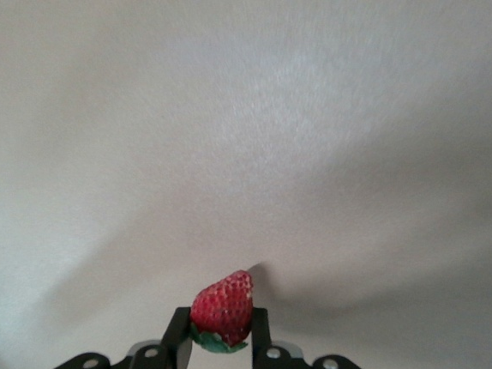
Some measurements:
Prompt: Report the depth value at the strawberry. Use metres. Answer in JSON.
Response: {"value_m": 0.142}

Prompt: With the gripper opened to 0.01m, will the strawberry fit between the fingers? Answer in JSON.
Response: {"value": false}

